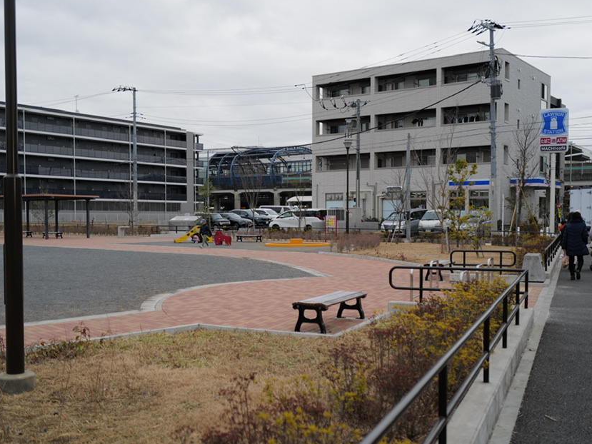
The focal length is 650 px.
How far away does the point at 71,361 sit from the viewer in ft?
22.2

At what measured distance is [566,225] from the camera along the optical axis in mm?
17119

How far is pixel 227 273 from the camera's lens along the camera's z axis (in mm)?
16857

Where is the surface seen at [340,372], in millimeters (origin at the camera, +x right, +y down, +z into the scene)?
(355, 1212, 5173)

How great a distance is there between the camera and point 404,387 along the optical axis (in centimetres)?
448

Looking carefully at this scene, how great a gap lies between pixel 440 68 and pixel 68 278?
5059cm

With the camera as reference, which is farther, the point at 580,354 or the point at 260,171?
the point at 260,171

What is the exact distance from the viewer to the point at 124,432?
4.70 metres

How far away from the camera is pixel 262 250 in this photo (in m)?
28.6

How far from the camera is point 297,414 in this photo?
365 cm

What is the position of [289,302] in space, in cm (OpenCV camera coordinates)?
(-11, 142, 1140)

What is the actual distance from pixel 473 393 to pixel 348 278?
10.6 meters

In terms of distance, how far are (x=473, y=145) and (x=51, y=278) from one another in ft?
158

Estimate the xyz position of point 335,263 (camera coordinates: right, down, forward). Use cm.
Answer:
(125, 132, 2038)

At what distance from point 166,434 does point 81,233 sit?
4507cm

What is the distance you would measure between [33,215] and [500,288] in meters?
64.9

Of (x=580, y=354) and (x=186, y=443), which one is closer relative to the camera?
(x=186, y=443)

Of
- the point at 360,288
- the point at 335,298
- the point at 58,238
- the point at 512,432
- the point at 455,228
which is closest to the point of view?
the point at 512,432

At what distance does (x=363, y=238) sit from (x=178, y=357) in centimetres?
2187

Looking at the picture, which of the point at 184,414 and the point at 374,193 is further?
the point at 374,193

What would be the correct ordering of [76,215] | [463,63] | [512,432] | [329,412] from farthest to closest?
[76,215] > [463,63] > [512,432] > [329,412]

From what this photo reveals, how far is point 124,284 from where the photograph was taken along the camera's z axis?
14401mm

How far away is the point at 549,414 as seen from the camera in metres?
5.28
